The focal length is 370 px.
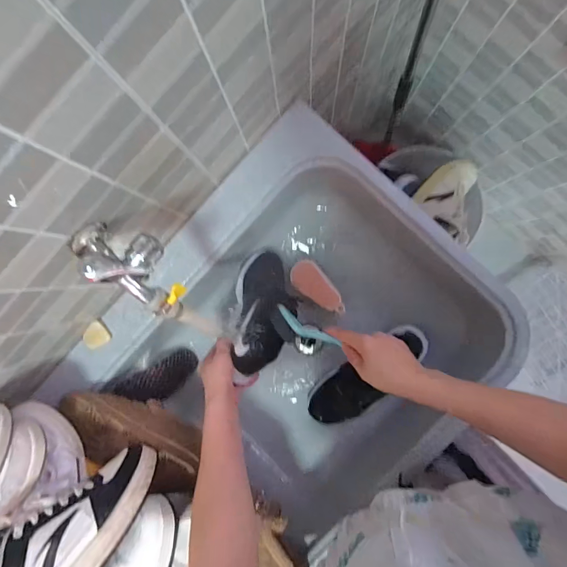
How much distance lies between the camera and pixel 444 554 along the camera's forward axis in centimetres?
29.1

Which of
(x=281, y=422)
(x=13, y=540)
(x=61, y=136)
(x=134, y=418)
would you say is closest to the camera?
(x=61, y=136)

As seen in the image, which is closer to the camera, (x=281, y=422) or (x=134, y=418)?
(x=134, y=418)

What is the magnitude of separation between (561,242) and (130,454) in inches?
48.54

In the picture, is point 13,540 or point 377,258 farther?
point 377,258

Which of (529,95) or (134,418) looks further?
(529,95)

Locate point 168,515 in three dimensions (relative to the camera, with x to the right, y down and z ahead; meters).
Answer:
(-0.162, 0.325, 0.512)

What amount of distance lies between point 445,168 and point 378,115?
0.380 meters

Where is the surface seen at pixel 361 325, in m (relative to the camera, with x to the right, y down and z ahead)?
(0.160, 0.086, 0.753)

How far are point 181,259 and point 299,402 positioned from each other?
39.8cm

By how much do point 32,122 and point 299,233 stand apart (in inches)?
20.40

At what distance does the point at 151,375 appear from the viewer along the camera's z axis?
2.244 ft

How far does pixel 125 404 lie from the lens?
2.064 feet

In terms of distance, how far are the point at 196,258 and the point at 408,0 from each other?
1.946 ft

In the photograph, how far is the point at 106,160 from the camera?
33.9 cm

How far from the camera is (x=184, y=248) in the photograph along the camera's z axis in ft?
1.959

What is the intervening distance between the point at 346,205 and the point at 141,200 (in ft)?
1.267

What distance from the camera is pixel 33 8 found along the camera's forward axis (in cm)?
19.7

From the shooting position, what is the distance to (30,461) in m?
0.481

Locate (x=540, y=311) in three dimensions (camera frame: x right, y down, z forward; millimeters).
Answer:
(835, 90, 1189)

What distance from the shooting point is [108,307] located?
23.95 inches

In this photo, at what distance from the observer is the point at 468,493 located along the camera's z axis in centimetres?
40.5

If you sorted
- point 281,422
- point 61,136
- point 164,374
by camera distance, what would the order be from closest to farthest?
1. point 61,136
2. point 164,374
3. point 281,422
